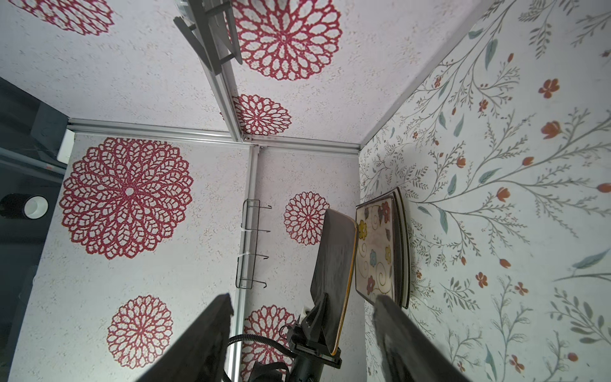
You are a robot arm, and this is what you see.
For this image, is the camera closer to the spot at pixel (521,117) or not, when compared with the spot at pixel (358,151)? Return a boolean.
true
For this image, is the camera closer to the spot at pixel (55,92) or not, when compared with the spot at pixel (452,144)? Return a boolean.
false
For this image, is the camera closer to the spot at pixel (439,348) or not, when compared with the spot at pixel (191,220)? Return a boolean.
true
So how far is the spot at pixel (55,92) from the spot at pixel (521,117)?
0.952 m
